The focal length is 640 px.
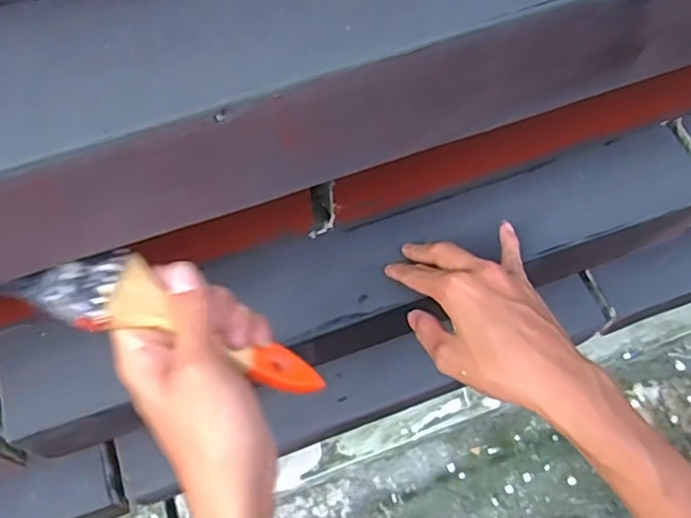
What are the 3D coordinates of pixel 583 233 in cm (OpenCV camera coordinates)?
(20.0, -2.1, 53.8)

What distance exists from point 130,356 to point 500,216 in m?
0.33

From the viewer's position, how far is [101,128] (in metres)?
0.24

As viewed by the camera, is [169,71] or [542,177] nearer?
[169,71]

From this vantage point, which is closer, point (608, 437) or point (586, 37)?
point (586, 37)

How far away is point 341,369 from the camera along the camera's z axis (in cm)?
77.6

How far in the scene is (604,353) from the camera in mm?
1107

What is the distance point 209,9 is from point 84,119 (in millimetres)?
71

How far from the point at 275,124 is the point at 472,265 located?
227 millimetres

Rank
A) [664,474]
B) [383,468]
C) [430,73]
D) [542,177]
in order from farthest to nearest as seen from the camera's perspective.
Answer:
[383,468] → [542,177] → [664,474] → [430,73]

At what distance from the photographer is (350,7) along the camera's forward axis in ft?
0.88

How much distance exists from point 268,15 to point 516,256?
11.63 inches

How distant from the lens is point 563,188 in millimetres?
554

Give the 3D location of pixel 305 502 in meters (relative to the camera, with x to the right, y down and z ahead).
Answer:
(-0.090, 0.553, 1.460)

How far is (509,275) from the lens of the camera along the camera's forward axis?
0.44 metres

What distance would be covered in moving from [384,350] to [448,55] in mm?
540

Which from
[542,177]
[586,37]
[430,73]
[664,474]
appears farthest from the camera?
[542,177]

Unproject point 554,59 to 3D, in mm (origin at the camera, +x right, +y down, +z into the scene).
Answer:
(99, -95, 303)

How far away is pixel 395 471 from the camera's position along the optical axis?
1.50 m

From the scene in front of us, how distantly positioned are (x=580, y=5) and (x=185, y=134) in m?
0.17

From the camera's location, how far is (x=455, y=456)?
4.979ft

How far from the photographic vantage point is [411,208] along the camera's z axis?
1.810ft

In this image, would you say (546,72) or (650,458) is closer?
(546,72)
